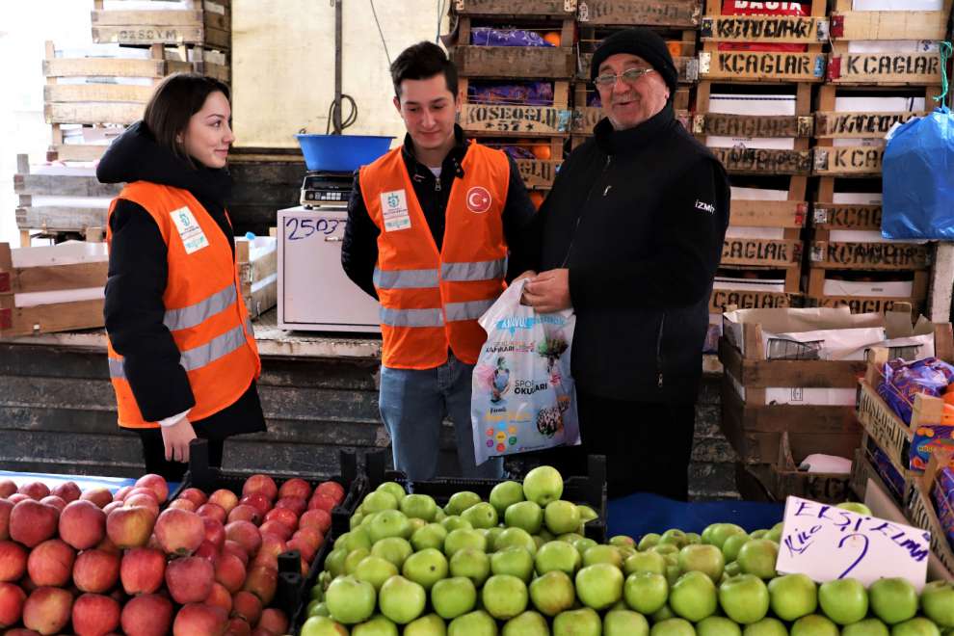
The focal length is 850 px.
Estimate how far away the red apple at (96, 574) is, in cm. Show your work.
Opposite edges: (72, 571), (119, 571)
Actual size ≈ 8.1 cm
Size in pixels = 119 − 72 = 47 px
Distance = focal length × actual size / size in pixels = 850 × 8.1 / 47 = 146.5 cm
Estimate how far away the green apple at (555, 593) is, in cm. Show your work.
Opposite edges: (529, 593), (575, 593)
Actual size ≈ 7.7 cm
Size in pixels = 575 − 529 = 46 px
Distance = focal length × actual size / size in pixels = 850 × 7.7 / 46 = 142.3 cm
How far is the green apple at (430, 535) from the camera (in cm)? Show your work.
Opposite edges: (410, 537), (446, 536)
Actual size ≈ 6.6 cm
Size in pixels = √((446 − 410)² + (537 − 536)²) = 36 px
Distance = focal length × actual size / size in pixels = 850 × 6.6 / 36 = 155.8 cm
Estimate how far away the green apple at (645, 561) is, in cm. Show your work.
Opposite edges: (624, 563), (665, 562)
Actual size ≈ 7.1 cm
Size in pixels = √((665 − 624)² + (563 − 562)²) = 41 px
Distance = focal length × actual size / size in pixels = 850 × 7.1 / 41 = 147.2 cm
